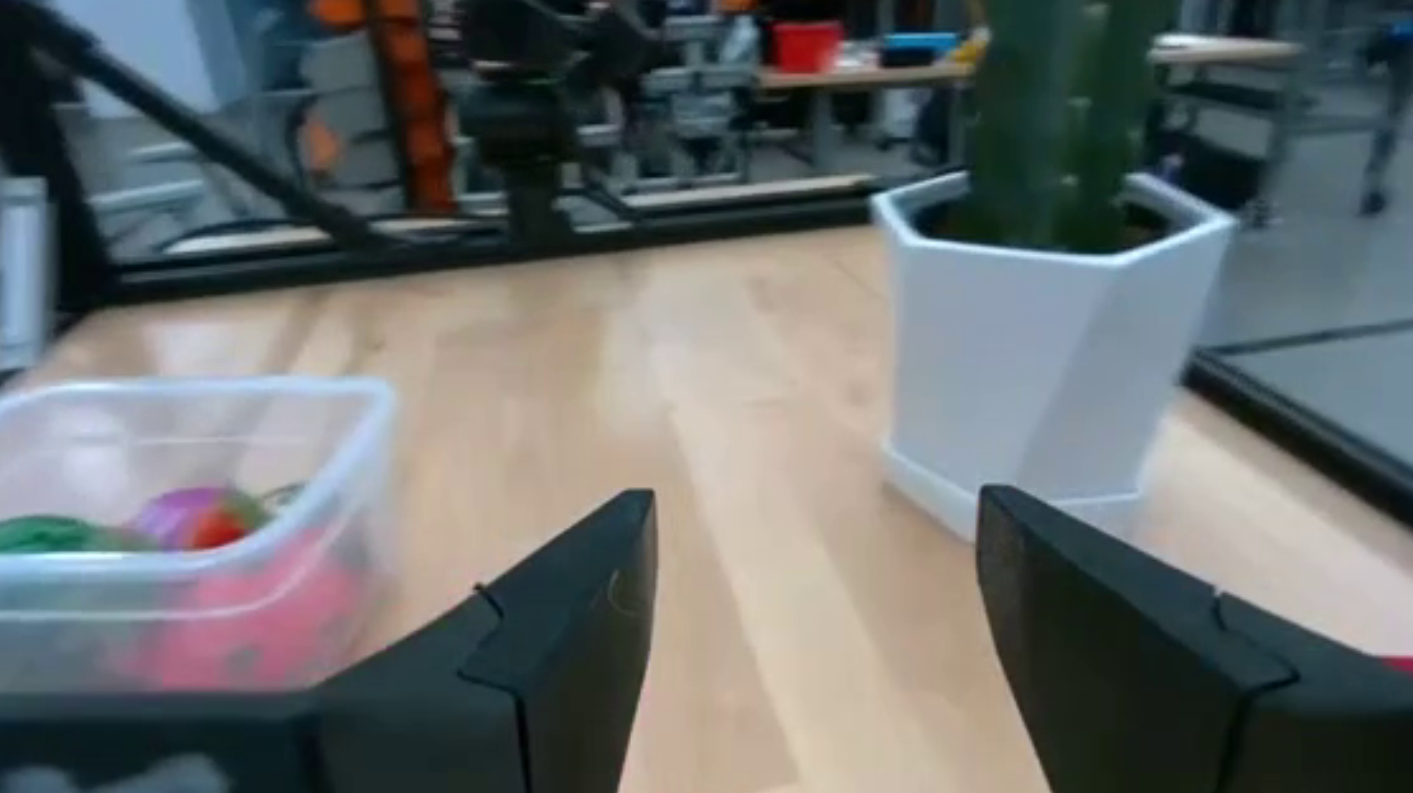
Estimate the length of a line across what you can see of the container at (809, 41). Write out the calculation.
Actual size ≈ 18.4 cm
Edge pixels: (777, 49), (840, 46)
Size in pixels = √((840 - 777)² + (49 - 46)²) = 63 px
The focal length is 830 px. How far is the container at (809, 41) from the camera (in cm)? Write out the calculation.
Depth = focal length × actual size / size in pixels = 830 × 18.4 / 63 = 242.4 cm
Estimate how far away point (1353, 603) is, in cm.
31.5
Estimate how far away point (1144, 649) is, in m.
0.068
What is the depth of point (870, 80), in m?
2.342
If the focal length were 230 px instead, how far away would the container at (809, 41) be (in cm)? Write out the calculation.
Depth = focal length × actual size / size in pixels = 230 × 18.4 / 63 = 67.2 cm
